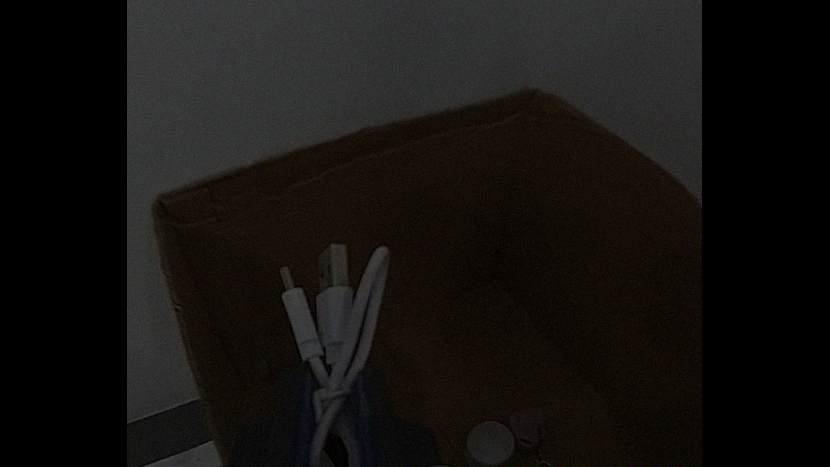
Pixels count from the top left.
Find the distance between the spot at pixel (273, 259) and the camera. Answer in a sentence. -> The spot at pixel (273, 259) sits about 0.317 m away.
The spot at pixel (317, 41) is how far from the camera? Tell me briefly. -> About 0.244 m.
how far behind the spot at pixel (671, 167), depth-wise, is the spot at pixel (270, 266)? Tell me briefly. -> By about 0.047 m.
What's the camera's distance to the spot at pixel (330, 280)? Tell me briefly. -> Somewhere near 0.145 m.
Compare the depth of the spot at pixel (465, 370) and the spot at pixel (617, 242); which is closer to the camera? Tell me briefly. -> The spot at pixel (617, 242), I think.
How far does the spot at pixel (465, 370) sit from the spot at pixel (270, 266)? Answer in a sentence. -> That's roughly 0.191 m.
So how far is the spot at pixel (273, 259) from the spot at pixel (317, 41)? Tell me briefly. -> Roughly 0.145 m.
